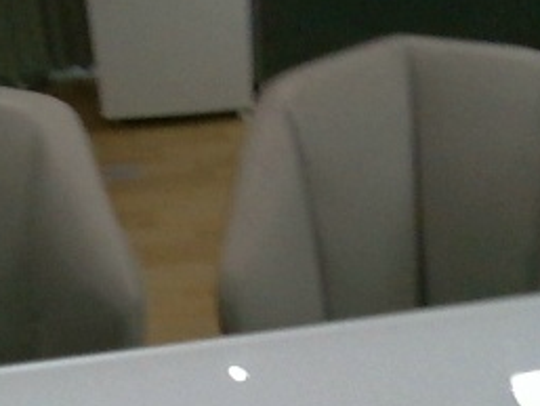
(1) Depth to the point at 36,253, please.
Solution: approximately 84.8 centimetres
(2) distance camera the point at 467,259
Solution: approximately 95.2 centimetres
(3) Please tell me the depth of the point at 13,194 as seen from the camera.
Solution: approximately 85.3 centimetres
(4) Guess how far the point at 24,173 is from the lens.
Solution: approximately 85.2 centimetres
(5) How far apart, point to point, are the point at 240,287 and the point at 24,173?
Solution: approximately 25.2 centimetres
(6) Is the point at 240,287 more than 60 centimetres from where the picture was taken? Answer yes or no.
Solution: yes
